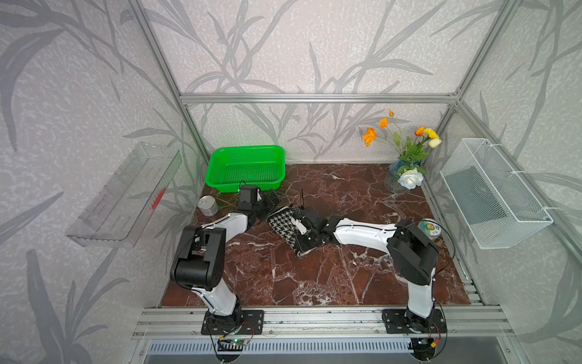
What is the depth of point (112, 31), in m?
0.654
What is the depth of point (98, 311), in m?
0.614
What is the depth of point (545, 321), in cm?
63.9
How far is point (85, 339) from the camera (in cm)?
57.9
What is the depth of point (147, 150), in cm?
78.9
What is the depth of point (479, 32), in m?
0.796
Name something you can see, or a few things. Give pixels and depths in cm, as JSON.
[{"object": "silver tin can", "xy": [209, 207], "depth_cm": 98.3}, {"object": "white wire mesh basket", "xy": [489, 207], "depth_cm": 87.4}, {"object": "glass vase with flowers", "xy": [406, 173], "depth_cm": 83.1}]
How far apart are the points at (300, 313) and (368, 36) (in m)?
1.016
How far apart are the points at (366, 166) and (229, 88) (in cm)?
77.9
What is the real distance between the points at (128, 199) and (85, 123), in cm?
25.0
